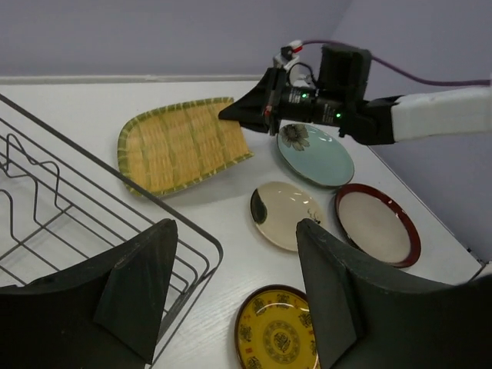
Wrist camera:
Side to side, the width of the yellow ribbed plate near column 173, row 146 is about 20.5 cm.
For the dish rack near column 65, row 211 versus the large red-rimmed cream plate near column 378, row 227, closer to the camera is the dish rack.
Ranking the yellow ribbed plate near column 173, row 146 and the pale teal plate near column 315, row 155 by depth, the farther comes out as the pale teal plate.
